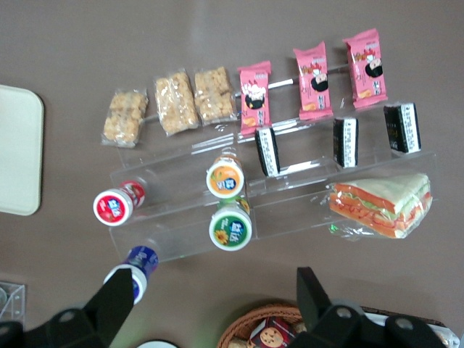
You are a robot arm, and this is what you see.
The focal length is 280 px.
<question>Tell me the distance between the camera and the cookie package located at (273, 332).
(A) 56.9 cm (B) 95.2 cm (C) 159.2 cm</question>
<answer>A</answer>
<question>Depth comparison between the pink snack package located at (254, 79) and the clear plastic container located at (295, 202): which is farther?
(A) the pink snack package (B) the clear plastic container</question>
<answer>B</answer>
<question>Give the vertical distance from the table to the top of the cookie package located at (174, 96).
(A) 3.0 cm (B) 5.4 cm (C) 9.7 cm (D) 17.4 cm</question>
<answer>B</answer>
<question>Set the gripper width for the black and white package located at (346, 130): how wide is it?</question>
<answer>3.5 cm</answer>
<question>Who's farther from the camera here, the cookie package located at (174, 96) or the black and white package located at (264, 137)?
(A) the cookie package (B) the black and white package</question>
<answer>A</answer>
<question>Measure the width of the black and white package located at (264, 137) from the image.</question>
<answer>3.0 cm</answer>
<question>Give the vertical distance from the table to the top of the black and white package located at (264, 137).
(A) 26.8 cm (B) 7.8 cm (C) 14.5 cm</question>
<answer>C</answer>
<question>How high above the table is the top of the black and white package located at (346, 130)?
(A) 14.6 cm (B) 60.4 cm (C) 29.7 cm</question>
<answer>A</answer>
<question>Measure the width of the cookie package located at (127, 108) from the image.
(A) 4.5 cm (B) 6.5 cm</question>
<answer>B</answer>
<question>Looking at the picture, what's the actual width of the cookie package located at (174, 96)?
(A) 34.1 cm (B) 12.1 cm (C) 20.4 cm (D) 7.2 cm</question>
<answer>D</answer>
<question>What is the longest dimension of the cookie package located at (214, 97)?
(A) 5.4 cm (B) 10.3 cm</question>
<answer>B</answer>
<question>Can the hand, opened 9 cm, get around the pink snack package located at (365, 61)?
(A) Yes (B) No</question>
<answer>A</answer>
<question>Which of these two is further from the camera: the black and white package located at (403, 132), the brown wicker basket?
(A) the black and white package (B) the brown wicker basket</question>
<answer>B</answer>
